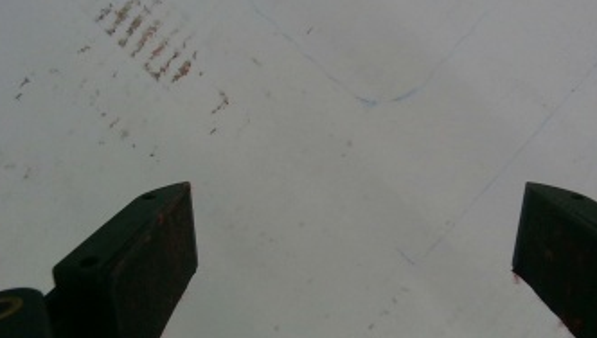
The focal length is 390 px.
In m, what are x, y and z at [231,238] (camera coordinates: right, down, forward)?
(-0.046, 0.048, 0.272)

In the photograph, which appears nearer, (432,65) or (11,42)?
(432,65)

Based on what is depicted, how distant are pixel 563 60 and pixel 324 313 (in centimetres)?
24.2

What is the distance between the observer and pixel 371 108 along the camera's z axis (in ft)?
0.895

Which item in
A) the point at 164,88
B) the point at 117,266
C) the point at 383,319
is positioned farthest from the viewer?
the point at 164,88

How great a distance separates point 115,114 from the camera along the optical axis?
289mm

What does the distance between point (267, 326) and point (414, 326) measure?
100 millimetres

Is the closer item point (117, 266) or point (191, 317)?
point (117, 266)

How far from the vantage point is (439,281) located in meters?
0.257

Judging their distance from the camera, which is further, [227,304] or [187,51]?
[187,51]

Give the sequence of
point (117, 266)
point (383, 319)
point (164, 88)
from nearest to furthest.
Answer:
point (117, 266), point (383, 319), point (164, 88)

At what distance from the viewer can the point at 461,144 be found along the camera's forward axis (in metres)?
0.265

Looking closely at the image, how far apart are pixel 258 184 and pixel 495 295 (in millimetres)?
178

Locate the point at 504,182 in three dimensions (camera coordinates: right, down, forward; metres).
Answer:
(0.141, 0.009, 0.260)

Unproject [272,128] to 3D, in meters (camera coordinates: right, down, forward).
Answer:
(-0.018, -0.028, 0.278)

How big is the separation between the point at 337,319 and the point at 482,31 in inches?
8.84

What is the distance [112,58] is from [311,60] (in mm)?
146

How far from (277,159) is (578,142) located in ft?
0.679

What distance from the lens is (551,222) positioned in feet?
0.269

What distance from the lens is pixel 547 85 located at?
264 millimetres

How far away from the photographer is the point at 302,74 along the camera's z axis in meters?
0.280

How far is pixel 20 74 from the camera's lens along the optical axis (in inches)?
11.72

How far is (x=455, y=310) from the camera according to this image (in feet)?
0.834
